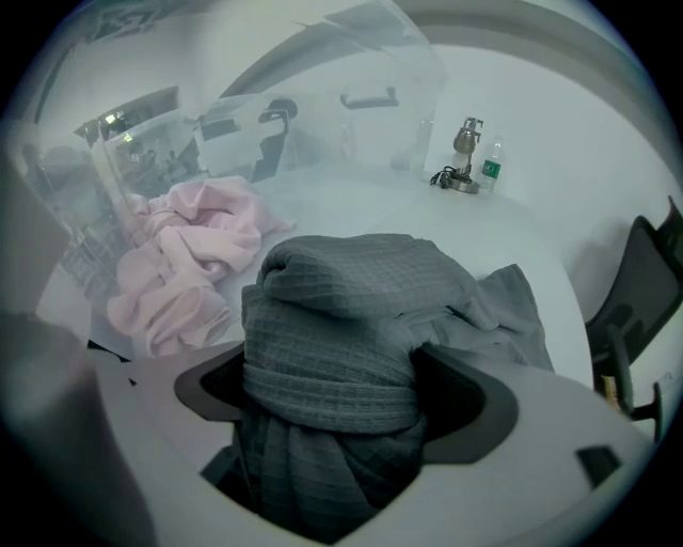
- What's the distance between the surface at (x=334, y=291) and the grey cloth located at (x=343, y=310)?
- Somewhere around 0.9 cm.
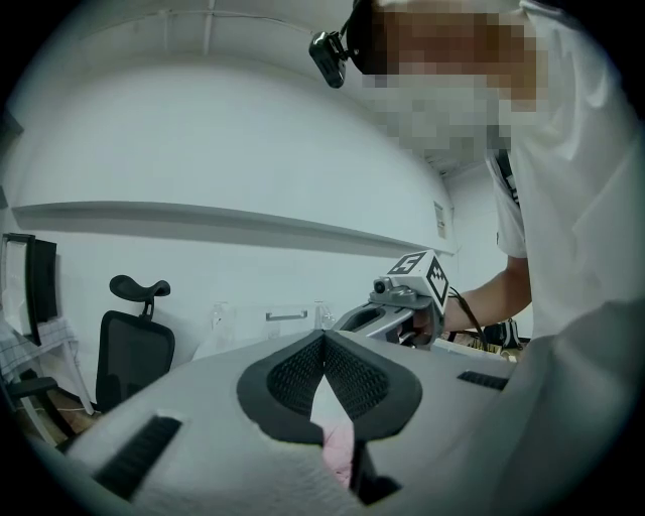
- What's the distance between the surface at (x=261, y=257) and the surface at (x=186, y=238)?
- Somewhere around 45.8 cm.
